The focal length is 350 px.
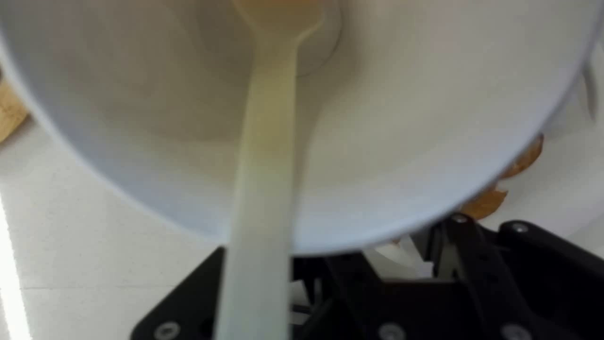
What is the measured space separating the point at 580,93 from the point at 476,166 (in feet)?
0.520

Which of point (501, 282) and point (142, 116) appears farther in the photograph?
point (501, 282)

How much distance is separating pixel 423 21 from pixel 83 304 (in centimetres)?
21.0

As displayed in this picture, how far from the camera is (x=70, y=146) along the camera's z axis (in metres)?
0.048

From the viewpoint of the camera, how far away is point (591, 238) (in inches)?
9.54

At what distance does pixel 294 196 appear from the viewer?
0.070 metres

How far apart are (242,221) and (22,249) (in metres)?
0.171

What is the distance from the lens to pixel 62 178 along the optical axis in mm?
159

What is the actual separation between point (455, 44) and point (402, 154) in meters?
0.028

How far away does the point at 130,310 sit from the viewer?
0.635 feet

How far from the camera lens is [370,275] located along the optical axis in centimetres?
8.9

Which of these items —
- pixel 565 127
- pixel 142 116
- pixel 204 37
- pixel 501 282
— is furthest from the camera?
pixel 565 127

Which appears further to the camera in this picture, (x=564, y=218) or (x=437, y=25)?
(x=564, y=218)

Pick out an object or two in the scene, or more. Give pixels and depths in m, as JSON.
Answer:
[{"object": "white paper cup", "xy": [401, 156], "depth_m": 0.076}, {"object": "cream plastic utensil", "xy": [267, 165], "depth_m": 0.067}]

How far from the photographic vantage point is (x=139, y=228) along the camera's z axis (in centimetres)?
17.6

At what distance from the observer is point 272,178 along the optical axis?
0.065 metres

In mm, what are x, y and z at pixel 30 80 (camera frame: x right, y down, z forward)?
(-35, -12, 45)

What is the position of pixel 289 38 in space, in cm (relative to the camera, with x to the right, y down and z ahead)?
(-0.4, -3.9, 10.2)
